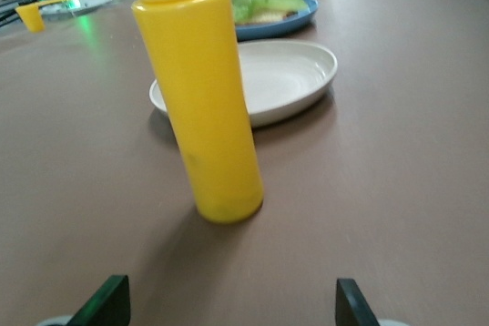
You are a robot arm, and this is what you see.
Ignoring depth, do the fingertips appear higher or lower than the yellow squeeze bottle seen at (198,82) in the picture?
In the picture, the fingertips appear lower than the yellow squeeze bottle seen at (198,82).
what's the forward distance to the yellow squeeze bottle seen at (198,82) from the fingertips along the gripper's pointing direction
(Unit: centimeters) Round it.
About 2cm along the axis.
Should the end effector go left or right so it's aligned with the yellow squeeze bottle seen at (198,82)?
Looks like left.
